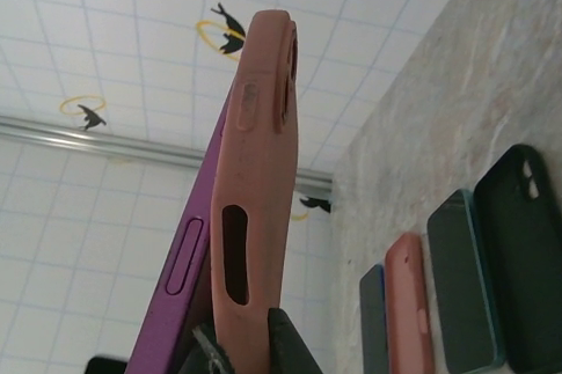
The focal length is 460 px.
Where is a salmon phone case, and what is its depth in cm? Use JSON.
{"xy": [410, 341], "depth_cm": 44.0}
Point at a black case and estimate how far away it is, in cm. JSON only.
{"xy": [552, 324], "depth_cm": 27.6}
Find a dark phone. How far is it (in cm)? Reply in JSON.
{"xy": [472, 344], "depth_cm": 34.3}
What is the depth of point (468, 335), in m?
0.350
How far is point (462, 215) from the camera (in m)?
0.384
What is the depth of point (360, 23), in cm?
57.7
